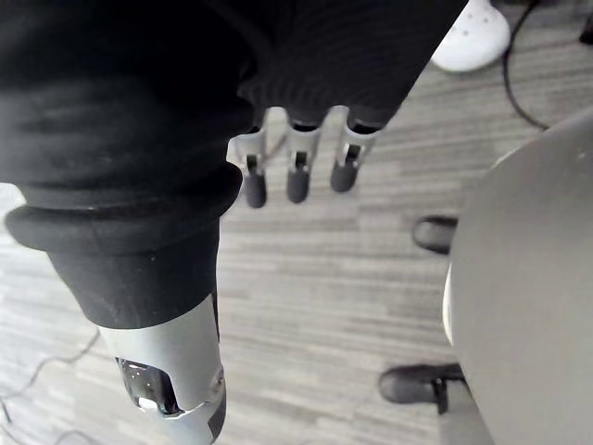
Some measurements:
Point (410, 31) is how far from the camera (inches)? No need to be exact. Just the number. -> 3
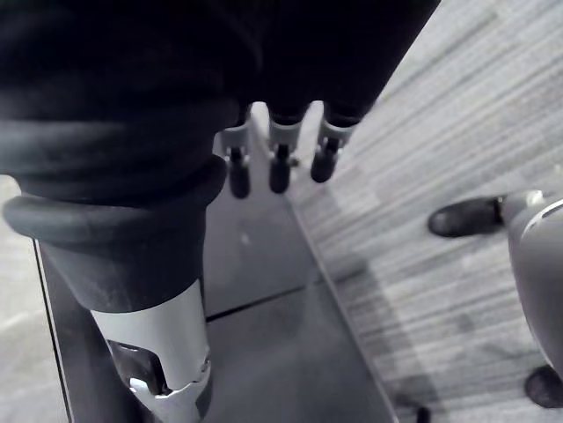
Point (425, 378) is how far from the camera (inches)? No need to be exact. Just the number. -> 22
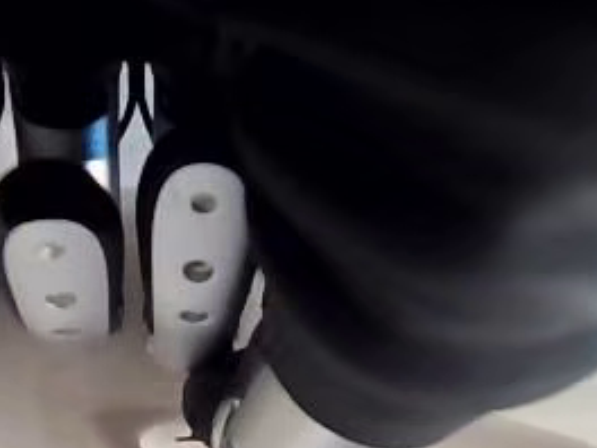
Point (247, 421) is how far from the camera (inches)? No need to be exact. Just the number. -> 4
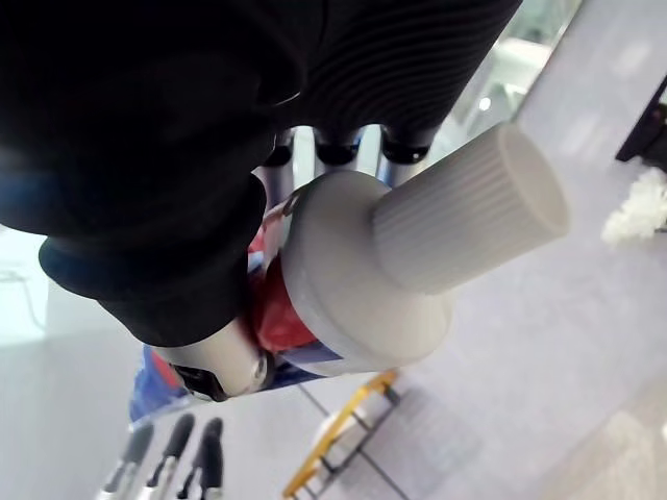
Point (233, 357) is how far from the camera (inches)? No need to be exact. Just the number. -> 4
